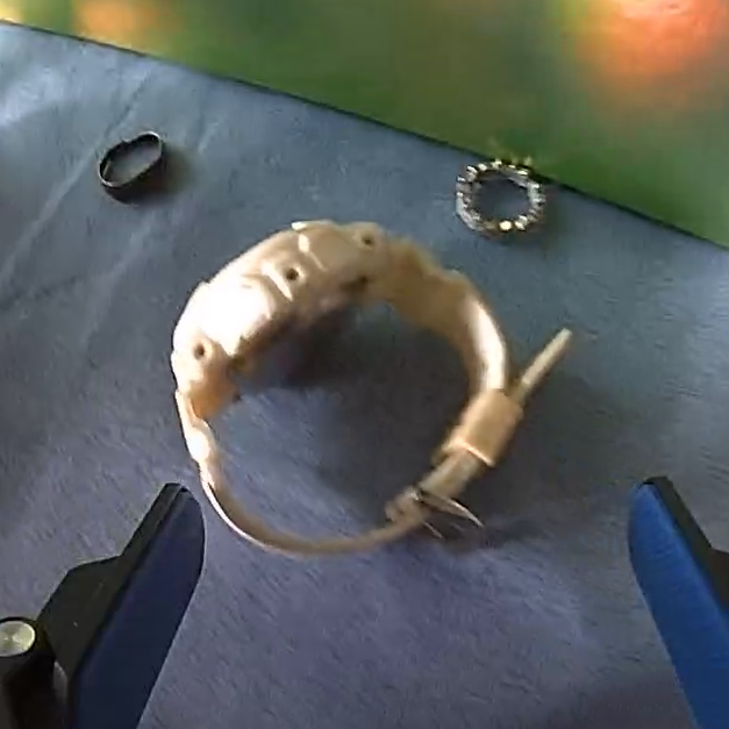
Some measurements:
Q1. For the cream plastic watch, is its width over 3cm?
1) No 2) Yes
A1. 2)

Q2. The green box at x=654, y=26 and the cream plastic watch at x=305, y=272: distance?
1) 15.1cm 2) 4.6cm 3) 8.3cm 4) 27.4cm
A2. 3)

